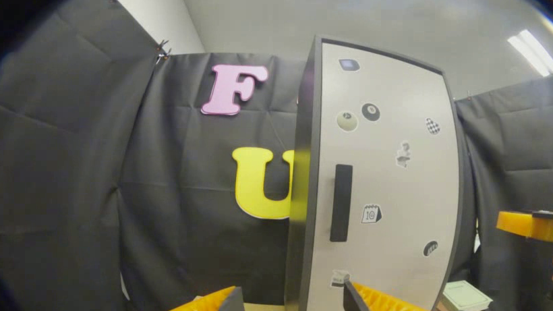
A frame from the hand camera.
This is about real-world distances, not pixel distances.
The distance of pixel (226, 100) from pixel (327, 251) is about 88 cm.
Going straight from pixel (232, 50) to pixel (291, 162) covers 238 cm.
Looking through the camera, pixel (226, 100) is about 99 cm away.
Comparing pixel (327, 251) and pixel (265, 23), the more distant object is pixel (265, 23).
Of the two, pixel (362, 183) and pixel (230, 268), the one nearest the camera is pixel (362, 183).
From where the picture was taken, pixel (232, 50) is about 251 cm away.
